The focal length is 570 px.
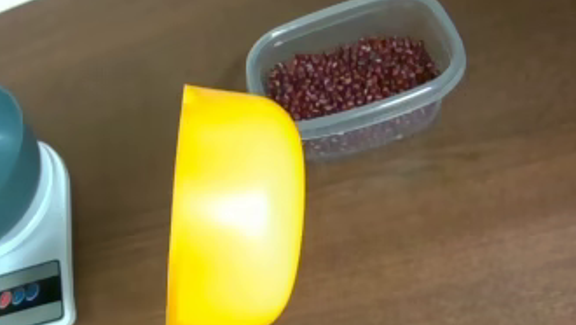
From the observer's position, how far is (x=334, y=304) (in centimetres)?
43.7

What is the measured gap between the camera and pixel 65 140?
58.3 cm

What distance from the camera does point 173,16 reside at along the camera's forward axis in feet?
2.165

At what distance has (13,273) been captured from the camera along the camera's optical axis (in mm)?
473

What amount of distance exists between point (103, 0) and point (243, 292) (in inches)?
26.59

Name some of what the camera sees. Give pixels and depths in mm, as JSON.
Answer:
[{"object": "empty yellow scoop", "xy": [236, 215], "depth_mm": 109}]

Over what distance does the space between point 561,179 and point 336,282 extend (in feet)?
0.603

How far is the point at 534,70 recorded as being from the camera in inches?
20.73

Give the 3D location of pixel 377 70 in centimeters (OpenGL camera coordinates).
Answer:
(7.1, 7.5, -49.9)

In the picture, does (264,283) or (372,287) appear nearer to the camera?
(264,283)

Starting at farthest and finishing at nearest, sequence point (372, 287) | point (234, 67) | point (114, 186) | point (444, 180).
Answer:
point (234, 67)
point (114, 186)
point (444, 180)
point (372, 287)

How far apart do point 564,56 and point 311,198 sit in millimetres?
241

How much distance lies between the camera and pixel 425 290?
0.432m

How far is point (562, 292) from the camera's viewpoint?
1.370 feet

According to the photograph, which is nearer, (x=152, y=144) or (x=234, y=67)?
(x=152, y=144)

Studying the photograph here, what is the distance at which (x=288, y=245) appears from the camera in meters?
0.114

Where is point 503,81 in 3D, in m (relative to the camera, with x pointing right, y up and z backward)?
(0.178, 0.066, -0.525)

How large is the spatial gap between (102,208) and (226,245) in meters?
0.448
